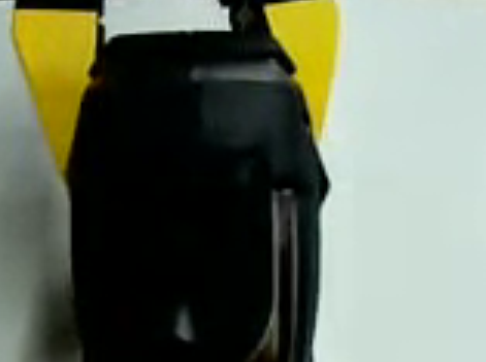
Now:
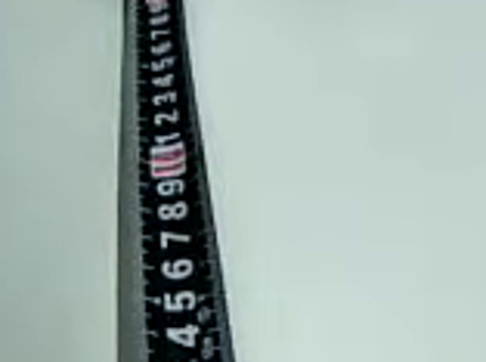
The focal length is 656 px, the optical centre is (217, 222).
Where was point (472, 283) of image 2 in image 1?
out of view
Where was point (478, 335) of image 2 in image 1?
out of view
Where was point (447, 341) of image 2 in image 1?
out of view
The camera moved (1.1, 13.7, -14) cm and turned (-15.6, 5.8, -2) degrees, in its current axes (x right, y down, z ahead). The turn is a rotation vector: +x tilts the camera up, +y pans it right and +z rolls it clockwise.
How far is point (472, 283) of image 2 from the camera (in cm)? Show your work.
Same point in image 1: out of view, so can't triangulate
Depth by eye ~ 19.3 cm
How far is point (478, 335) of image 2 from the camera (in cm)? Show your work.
Same point in image 1: out of view, so can't triangulate
Depth by eye ~ 18.1 cm
